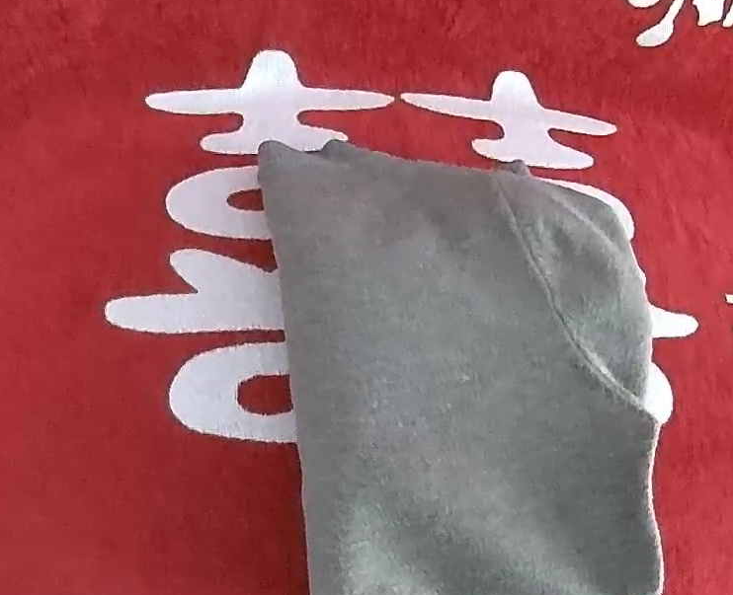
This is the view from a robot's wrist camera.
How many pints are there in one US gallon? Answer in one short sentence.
There are 8 US pints in one US gallon.
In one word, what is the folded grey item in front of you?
Garment
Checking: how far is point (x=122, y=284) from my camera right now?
34.9 cm
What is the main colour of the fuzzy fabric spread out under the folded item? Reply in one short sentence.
The fuzzy fabric is mainly red.
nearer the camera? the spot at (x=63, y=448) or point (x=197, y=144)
the spot at (x=63, y=448)
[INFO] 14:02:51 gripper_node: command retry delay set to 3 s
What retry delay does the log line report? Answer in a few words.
3 s
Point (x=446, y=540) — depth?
26.1 cm
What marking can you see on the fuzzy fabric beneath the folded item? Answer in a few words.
Large white rounded lettering
